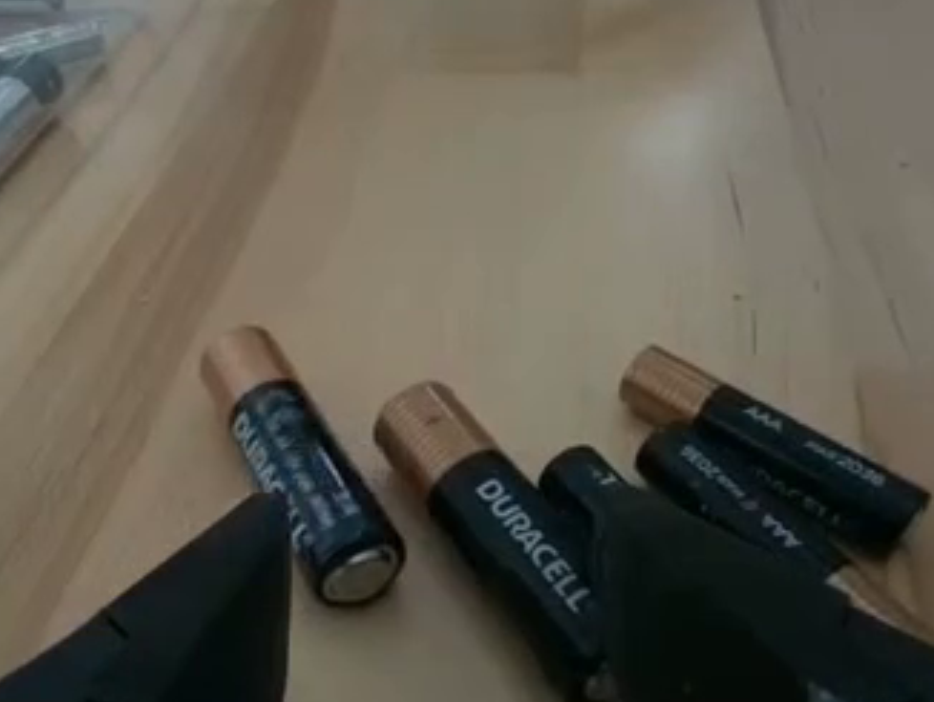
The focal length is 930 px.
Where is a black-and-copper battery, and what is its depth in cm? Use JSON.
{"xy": [348, 542], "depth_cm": 12.3}
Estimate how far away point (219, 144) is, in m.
0.224
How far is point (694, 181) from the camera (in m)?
0.194
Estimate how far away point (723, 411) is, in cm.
13.3
